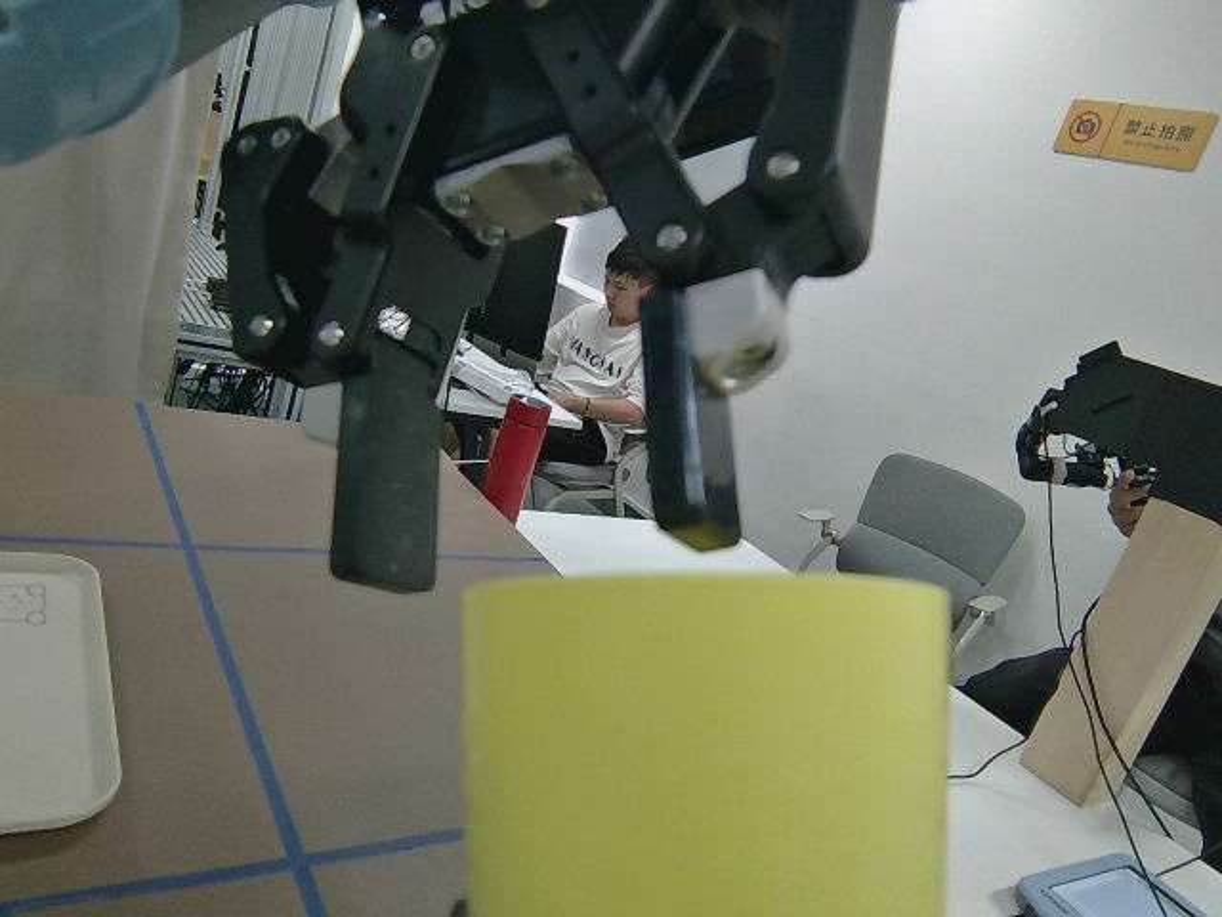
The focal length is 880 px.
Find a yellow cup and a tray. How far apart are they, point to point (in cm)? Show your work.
Yellow cup: at (711, 746), depth ≈ 10.3 cm
Tray: at (62, 772), depth ≈ 52.0 cm
Offset in the image plane ≈ 37.1 cm
Depth offset = 52.0 - 10.3 = 41.7 cm
Distance = √(offset in the image plane² + depth offset²) = √(37.1² + 41.7²) = 55.8 cm
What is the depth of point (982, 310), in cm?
263.4
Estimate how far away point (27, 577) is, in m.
0.693
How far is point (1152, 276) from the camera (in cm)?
227.5
